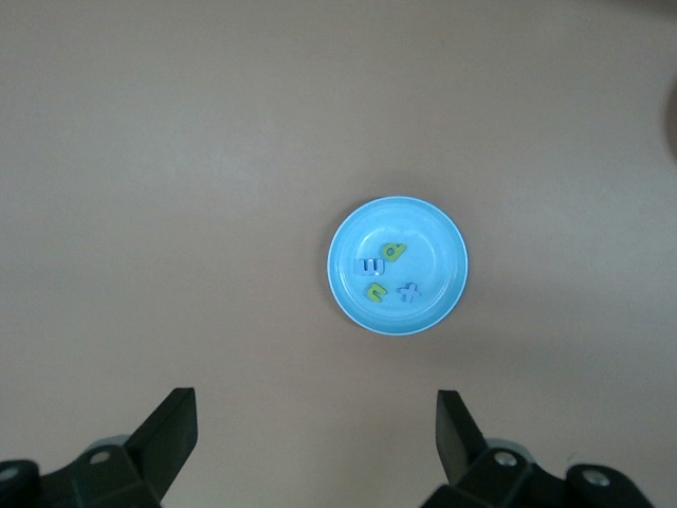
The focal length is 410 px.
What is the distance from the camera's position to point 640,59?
1.909 feet

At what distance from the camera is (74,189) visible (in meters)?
0.606

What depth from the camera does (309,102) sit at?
59.1cm

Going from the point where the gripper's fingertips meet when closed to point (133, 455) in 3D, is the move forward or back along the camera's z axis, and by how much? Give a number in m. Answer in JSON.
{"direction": "back", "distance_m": 0.051}

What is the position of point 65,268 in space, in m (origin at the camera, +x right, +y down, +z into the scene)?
(-0.420, 0.015, 0.617)

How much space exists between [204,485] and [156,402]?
155 millimetres

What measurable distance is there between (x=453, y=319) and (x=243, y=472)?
0.410 metres

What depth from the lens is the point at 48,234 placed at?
0.613m

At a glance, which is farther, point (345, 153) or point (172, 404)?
point (345, 153)

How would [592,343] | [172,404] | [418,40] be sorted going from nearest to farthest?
[172,404], [418,40], [592,343]

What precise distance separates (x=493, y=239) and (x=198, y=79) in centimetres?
49.0

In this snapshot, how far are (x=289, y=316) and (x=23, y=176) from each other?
0.447 metres

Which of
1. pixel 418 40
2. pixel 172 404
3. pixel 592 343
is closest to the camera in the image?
pixel 172 404

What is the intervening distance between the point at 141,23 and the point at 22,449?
2.225 ft

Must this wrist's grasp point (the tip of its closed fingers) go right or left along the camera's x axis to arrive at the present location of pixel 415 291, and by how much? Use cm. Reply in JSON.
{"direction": "right", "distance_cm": 11.9}

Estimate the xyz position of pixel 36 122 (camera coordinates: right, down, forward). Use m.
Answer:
(-0.449, -0.200, 0.597)

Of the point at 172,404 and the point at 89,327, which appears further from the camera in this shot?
the point at 89,327

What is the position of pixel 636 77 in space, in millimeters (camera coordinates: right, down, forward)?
(423, -260, 584)

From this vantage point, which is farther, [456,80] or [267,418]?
[267,418]

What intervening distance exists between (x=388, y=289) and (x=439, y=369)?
0.489 ft

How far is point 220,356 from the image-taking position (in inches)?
24.75

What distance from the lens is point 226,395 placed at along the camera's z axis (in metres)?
0.635

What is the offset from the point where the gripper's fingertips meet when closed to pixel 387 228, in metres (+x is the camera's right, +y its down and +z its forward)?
(0.077, -0.107, 0.437)

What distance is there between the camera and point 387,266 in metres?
0.606

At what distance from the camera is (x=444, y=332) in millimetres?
621

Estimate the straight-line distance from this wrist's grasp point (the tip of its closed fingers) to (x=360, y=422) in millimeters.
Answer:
512

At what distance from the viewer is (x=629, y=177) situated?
59.6cm
